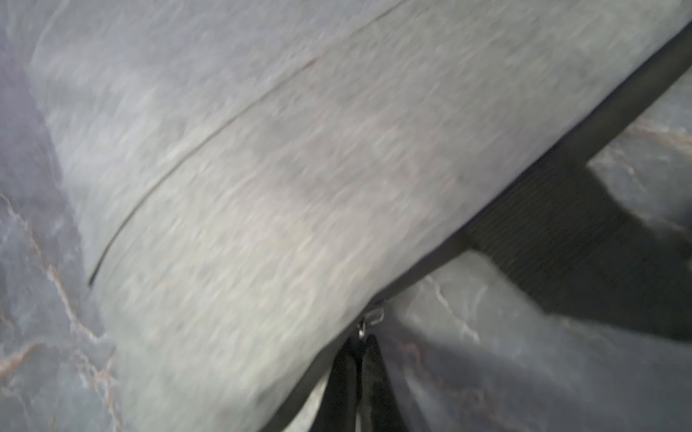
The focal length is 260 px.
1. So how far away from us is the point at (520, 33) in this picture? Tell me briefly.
9.1 cm or so.
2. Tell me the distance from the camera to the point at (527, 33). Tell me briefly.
Depth: 9.1 cm.
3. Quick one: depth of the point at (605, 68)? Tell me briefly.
Approximately 9.1 cm.
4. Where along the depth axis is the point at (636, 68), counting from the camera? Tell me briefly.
Looks like 9.0 cm.
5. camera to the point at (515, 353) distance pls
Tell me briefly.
I'd estimate 8.6 cm.
